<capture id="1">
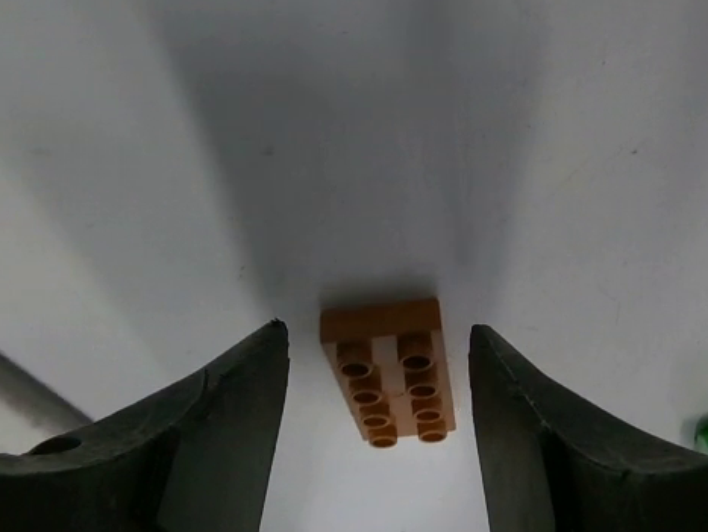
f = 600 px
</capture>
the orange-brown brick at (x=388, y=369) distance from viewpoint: 16.2 cm.
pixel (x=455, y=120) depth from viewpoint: 11.0 cm.
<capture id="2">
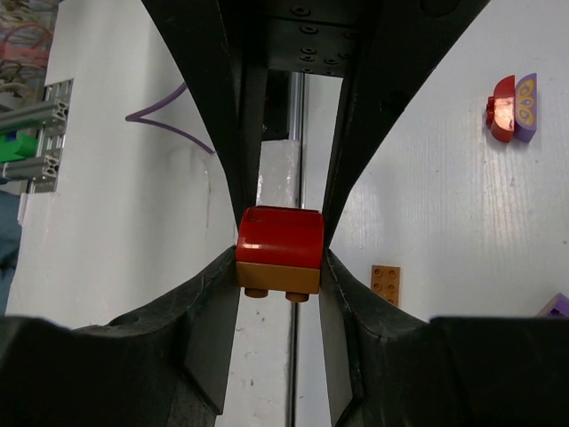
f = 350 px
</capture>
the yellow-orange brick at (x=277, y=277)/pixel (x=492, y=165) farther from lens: Pixel (x=492, y=165).
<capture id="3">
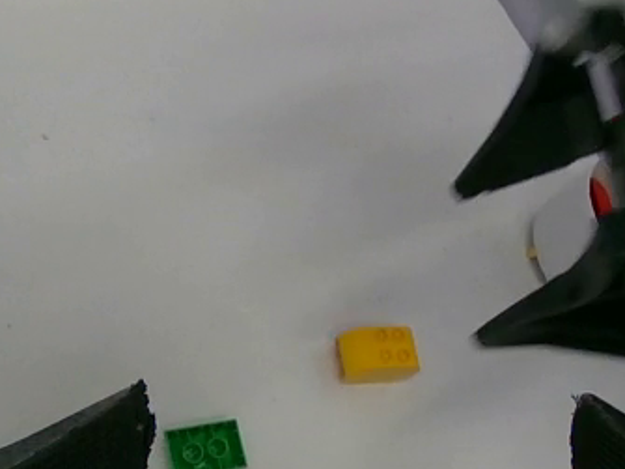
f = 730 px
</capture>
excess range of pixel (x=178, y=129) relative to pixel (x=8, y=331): 13.3 cm.
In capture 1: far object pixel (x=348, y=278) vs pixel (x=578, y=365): Pixel (x=578, y=365).
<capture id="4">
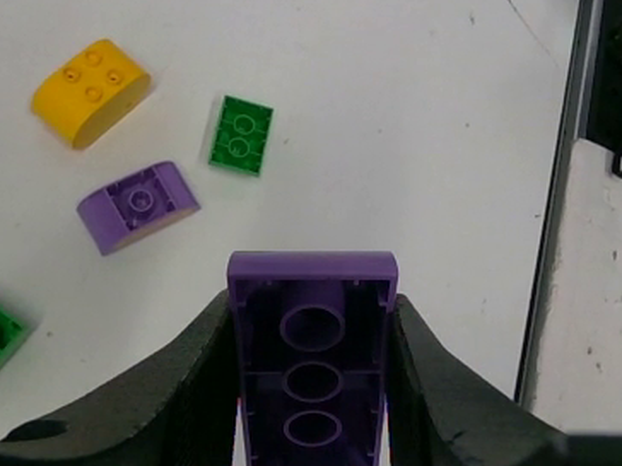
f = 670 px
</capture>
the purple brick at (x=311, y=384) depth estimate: 14.5 cm.
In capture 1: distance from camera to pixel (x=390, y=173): 12.0 cm.
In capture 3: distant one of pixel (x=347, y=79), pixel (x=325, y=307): Pixel (x=347, y=79).
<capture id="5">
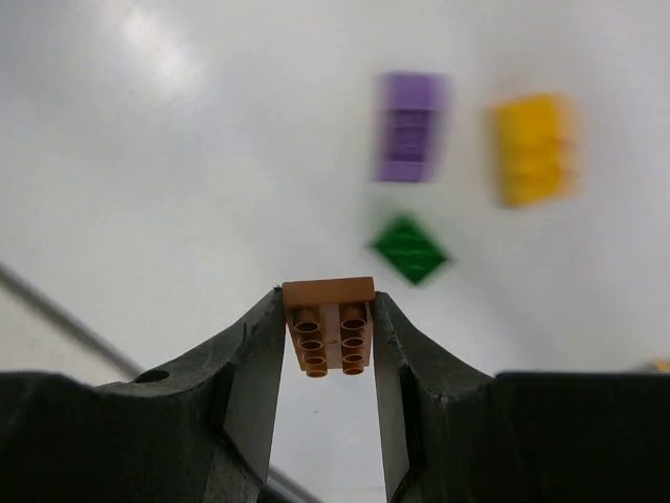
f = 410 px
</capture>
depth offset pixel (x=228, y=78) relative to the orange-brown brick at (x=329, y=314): 6.9 cm.
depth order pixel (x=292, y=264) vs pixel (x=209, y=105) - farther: Pixel (x=292, y=264).
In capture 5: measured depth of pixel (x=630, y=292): 29.2 cm.
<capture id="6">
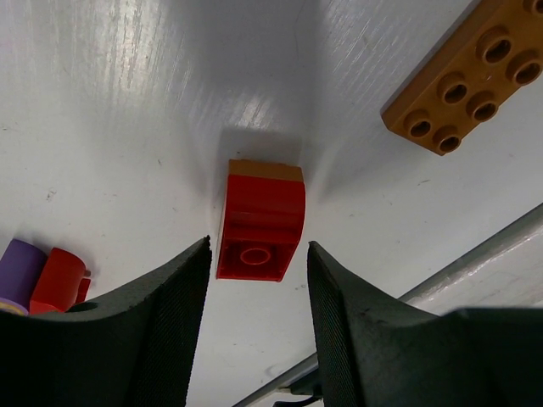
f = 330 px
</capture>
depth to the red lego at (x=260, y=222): 13.3 cm.
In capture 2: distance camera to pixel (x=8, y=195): 76.6 cm.
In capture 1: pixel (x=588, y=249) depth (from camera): 13.9 cm.
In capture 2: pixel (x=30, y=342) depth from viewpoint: 3.5 cm.
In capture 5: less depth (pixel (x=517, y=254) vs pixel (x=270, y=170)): Pixel (x=270, y=170).
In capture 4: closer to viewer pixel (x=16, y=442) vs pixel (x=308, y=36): Pixel (x=16, y=442).
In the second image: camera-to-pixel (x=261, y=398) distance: 42.9 cm.
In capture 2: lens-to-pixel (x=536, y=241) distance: 35.2 cm.
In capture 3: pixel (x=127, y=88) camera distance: 57.5 cm.
